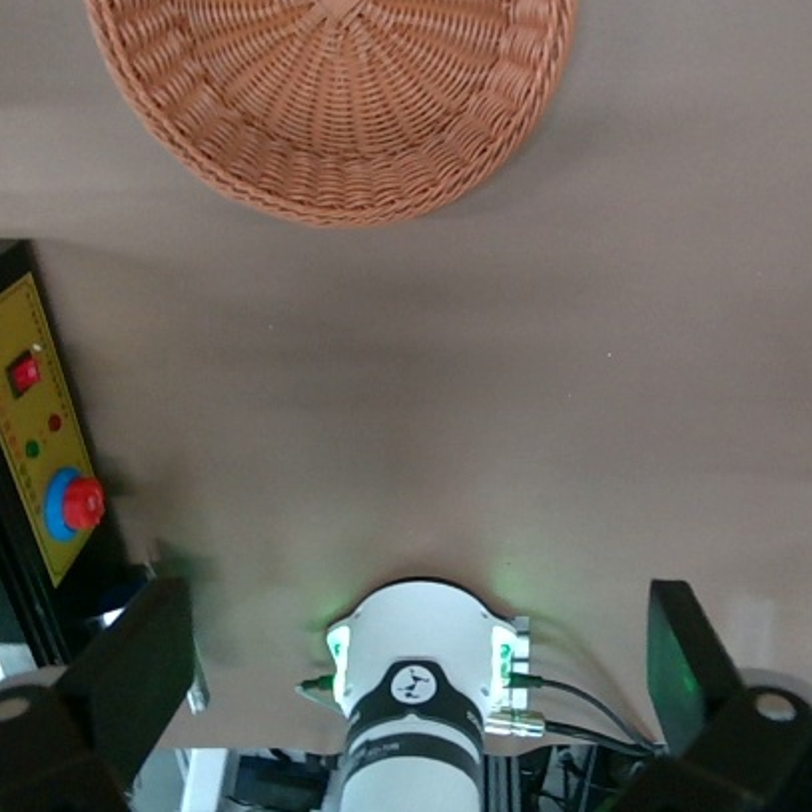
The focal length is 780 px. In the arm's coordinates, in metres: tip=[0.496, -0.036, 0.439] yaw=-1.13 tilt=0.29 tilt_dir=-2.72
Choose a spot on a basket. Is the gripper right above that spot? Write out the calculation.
Basket: at (330, 22)
Going straight down, the gripper lands at: (464, 168)
Error right in the image ~ -0.087 m
Error up in the image ~ 0.088 m
Image right, in the arm's axes = (cos(yaw), sin(yaw)) = (cos(-1.13), sin(-1.13)) = (0.427, -0.904)
Image up, in the arm's axes = (-sin(yaw), cos(yaw)) = (0.904, 0.427)
Move = error right * image right + error up * image up = -0.087 * (0.427, -0.904) + 0.088 * (0.904, 0.427) = (0.042, 0.116) m
Target = tip + move = (0.496, -0.036) + (0.042, 0.116) = (0.538, 0.080) m
Distance to move = sqrt(0.042**2 + 0.116**2) = 0.123 m
Lined up (within 0.02 m)? 0.123 >= 0.02, so no
